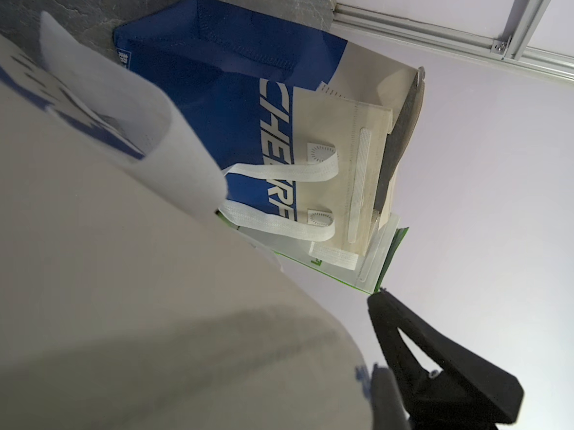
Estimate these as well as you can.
<question>Camera distance of the surface at (x=388, y=244)?</question>
<answer>46.9 cm</answer>
<question>Tell me the distance from the viewpoint to the surface at (x=268, y=41).</question>
<answer>33.5 cm</answer>
<question>Find the difference in distance from the camera, the surface at (x=227, y=21) versus the surface at (x=430, y=392).</question>
<answer>21.7 cm</answer>
